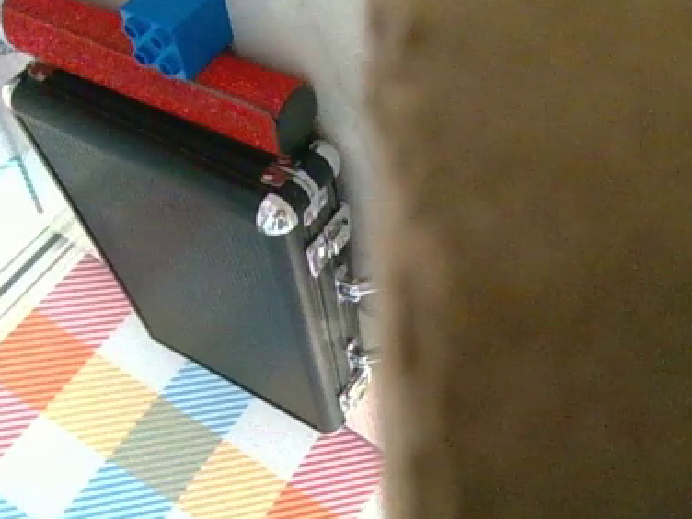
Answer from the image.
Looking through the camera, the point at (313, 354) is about 48.8 centimeters away.
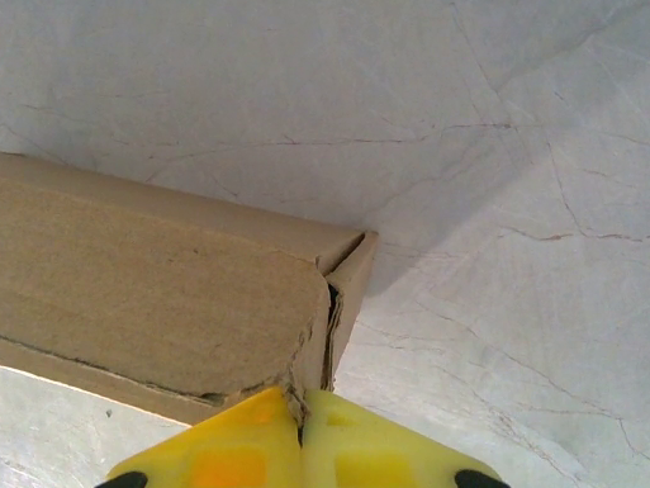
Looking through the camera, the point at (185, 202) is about 22.1 centimeters away.
